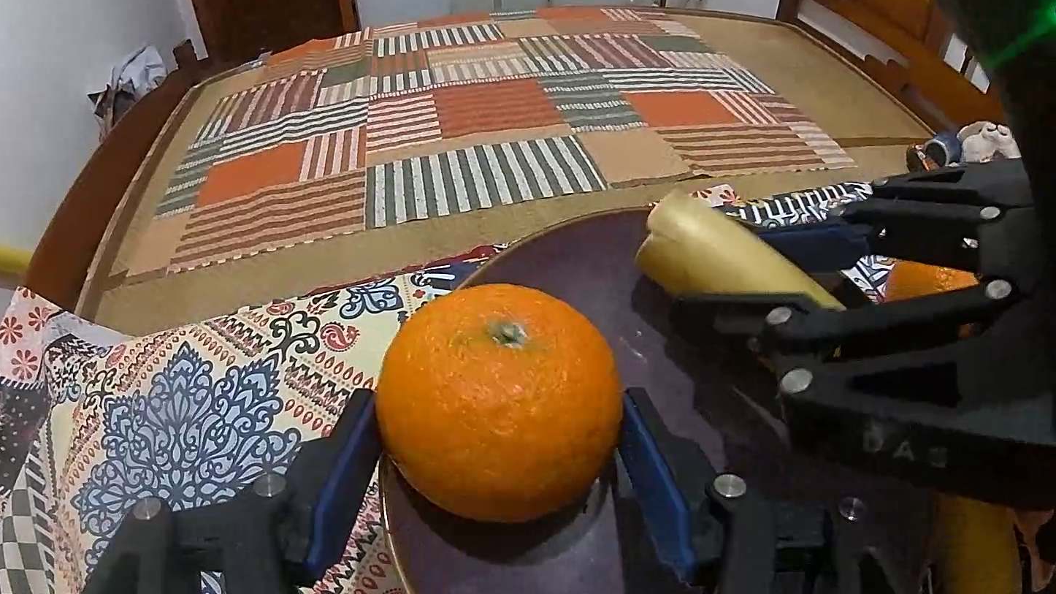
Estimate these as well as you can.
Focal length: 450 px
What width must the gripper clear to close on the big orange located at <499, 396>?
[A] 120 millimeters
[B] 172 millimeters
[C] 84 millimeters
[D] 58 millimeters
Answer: [D]
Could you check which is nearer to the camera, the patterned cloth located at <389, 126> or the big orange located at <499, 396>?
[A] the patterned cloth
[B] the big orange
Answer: [B]
